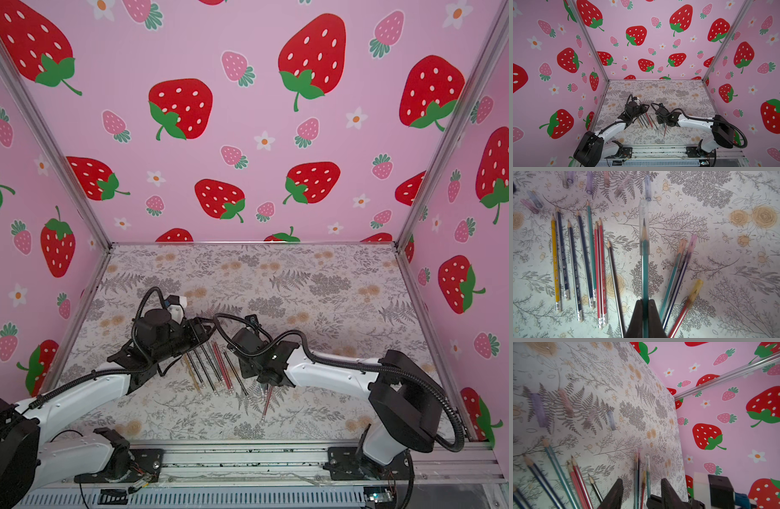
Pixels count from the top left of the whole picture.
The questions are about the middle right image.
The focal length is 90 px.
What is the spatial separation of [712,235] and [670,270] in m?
0.095

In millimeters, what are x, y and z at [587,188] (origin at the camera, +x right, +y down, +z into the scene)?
(-124, -130, 201)

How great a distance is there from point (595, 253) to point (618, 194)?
120 millimetres

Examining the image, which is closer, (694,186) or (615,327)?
(615,327)

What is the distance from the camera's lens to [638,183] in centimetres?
19.4

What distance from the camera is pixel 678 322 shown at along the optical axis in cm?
15.3

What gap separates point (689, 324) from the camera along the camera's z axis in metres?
0.152

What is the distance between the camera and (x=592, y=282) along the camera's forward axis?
0.561ft

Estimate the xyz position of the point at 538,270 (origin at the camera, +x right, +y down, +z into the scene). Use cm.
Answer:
(-21.3, 3.3, 18.8)

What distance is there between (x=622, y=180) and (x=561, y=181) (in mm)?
142

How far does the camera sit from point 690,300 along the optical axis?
0.151 m

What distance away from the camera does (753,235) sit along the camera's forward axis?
164 mm

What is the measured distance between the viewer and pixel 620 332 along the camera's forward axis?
15.7 centimetres

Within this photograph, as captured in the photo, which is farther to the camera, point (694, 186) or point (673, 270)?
point (694, 186)

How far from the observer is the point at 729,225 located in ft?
0.554

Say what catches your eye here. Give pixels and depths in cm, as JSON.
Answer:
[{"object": "teal pencil", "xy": [645, 275], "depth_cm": 9.5}, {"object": "loose caps", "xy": [589, 184], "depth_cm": 20.2}]

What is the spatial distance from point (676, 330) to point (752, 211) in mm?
236
